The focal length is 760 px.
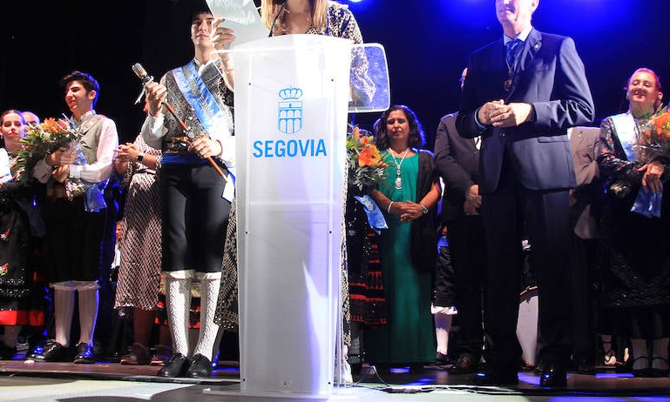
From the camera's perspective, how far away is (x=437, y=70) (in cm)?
936

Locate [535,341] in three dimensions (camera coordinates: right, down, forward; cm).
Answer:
(154, 108, 581)

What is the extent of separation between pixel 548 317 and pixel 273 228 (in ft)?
5.29

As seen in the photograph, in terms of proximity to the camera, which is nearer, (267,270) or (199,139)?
(267,270)

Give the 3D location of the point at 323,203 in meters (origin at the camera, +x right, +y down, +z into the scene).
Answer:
(-0.04, 0.01, 2.75)

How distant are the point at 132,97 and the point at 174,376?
6.57 metres

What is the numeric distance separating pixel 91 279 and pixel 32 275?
57cm

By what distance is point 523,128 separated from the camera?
12.3 feet

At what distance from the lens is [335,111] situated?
2.77m

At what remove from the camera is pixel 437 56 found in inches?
368

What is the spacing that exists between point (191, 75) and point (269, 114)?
3.64 feet

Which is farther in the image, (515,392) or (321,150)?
(515,392)

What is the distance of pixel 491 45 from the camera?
4066mm

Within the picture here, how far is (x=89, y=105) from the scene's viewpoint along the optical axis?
227 inches

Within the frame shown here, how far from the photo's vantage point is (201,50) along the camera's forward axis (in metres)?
4.63

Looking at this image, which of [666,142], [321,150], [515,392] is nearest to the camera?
[321,150]

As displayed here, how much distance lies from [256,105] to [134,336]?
2728 mm

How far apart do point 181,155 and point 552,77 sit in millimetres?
2137

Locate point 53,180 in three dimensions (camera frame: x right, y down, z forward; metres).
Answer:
(-2.01, -0.15, 5.55)

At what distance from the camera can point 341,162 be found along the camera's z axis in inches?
110

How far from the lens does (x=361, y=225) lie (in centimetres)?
485

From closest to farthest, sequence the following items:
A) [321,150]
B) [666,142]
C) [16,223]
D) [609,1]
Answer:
[321,150], [666,142], [16,223], [609,1]

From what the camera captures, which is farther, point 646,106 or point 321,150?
point 646,106
